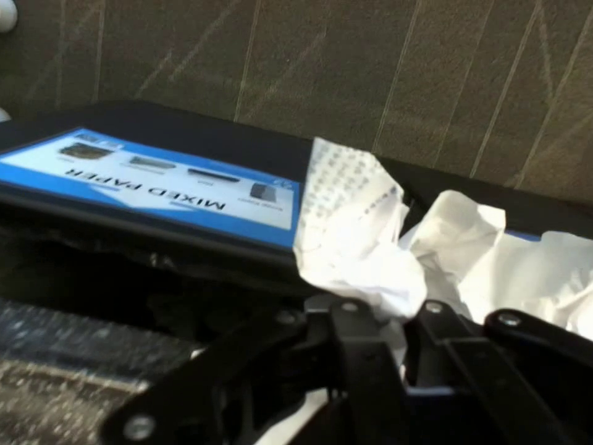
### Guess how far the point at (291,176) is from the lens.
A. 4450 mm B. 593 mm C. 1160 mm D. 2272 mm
B.

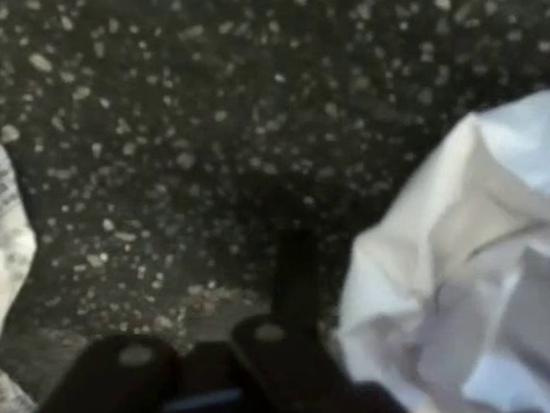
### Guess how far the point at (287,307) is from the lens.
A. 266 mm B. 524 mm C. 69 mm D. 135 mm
D.

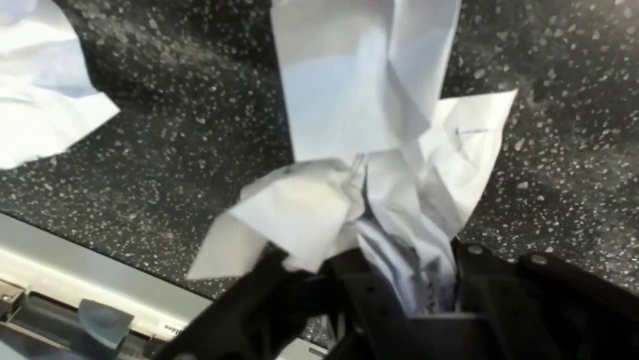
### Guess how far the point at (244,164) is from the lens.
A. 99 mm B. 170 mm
B.

